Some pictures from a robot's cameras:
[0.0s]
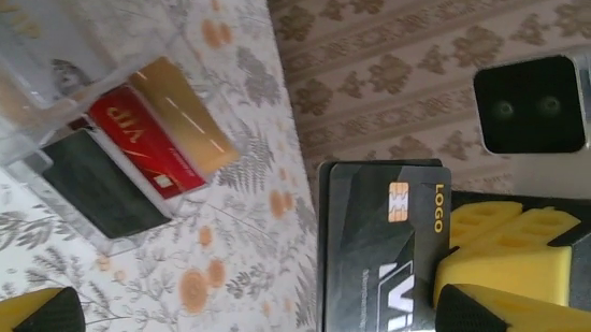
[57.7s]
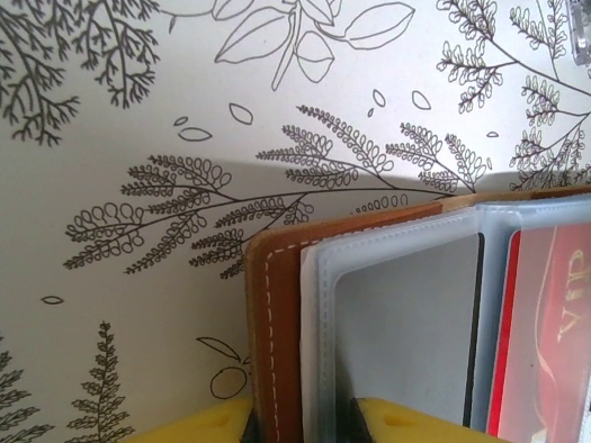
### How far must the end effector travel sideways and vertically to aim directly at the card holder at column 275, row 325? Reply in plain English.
1cm to the left and 3cm up, then it's aligned.

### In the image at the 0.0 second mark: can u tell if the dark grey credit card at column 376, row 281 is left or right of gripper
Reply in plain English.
Confirmed: right.

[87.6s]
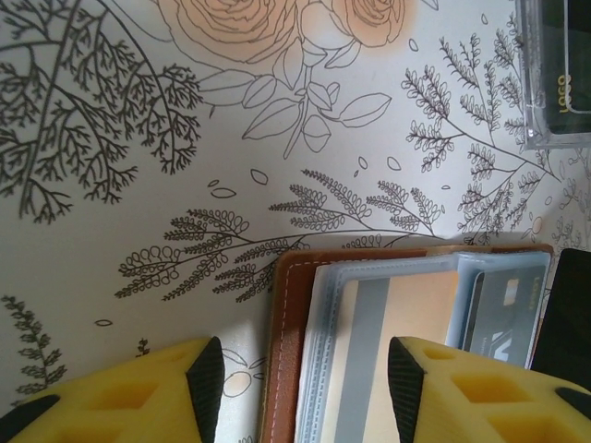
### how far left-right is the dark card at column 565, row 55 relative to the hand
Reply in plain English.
Just about 10cm to the right.

